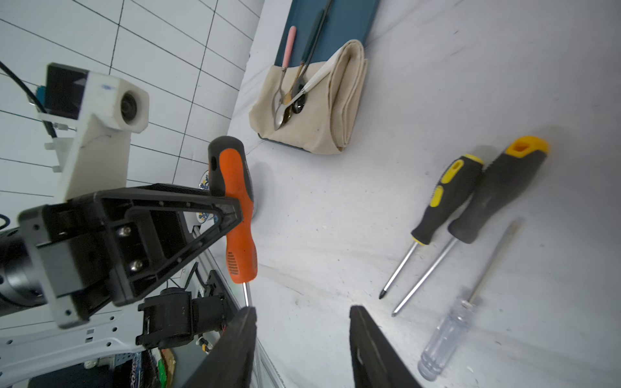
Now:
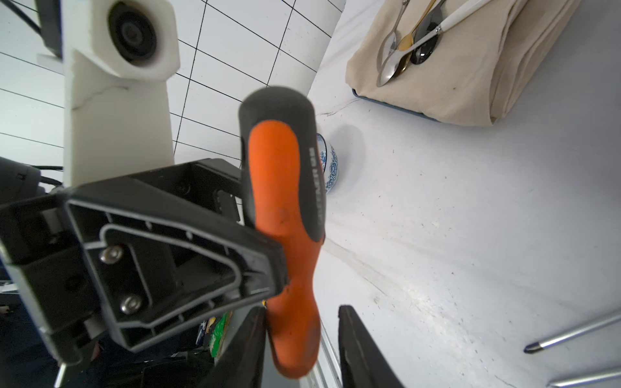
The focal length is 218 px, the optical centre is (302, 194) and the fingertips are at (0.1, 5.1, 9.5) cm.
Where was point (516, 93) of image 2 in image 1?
[348, 131]
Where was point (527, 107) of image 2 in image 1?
[355, 139]
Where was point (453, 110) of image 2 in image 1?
[317, 144]
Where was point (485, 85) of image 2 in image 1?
[328, 127]
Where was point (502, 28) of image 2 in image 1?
[328, 94]
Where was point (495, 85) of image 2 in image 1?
[333, 128]
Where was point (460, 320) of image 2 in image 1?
[347, 293]
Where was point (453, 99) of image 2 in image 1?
[318, 137]
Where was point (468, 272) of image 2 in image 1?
[346, 255]
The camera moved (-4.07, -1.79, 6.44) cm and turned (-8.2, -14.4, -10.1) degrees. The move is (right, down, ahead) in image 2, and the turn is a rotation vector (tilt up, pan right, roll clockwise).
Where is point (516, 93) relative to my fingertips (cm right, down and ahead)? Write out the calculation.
In image 1: (348, 131)
Lens distortion: small
With the camera's turn undone = (348, 131) rotated by (8.2, 14.4, 10.1) degrees = (430, 103)
Shift in x = 430 - 516 = -86 px
Pixels from centre = 430 - 302 = 128 px
Depth = (focal length × move right - pixels from centre × move ahead) / shift = (218 × (-4.07) - 128 × 6.44) / (-86) = (-887.26 - 824.32) / (-86) = -1711.58 / (-86) = 19.9 cm
Right of the camera ≈ 19.7 cm
Down from the camera ≈ -8.6 cm
From the fingertips = (right, down, depth) - fingertips = (19.7, -8.6, 19.9) - (0.1, 5.1, 9.5) = (19.6, -13.7, 10.4) cm
Is that point where the fingertips would close? no
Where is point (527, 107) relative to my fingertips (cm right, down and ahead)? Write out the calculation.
In image 1: (355, 139)
Lens distortion: small
With the camera's turn undone = (355, 139) rotated by (8.2, 14.4, 10.1) degrees = (436, 113)
Shift in x = 436 - 527 = -91 px
Pixels from centre = 436 - 302 = 134 px
Depth = (focal length × move right - pixels from centre × move ahead) / shift = (218 × (-4.07) - 134 × 6.44) / (-91) = (-887.26 - 862.96) / (-91) = -1750.22 / (-91) = 19.2 cm
Right of the camera ≈ 20.0 cm
Down from the camera ≈ -7.1 cm
From the fingertips = (right, down, depth) - fingertips = (20.0, -7.1, 19.2) - (0.1, 5.1, 9.5) = (19.9, -12.2, 9.7) cm
Is that point where the fingertips would close? no
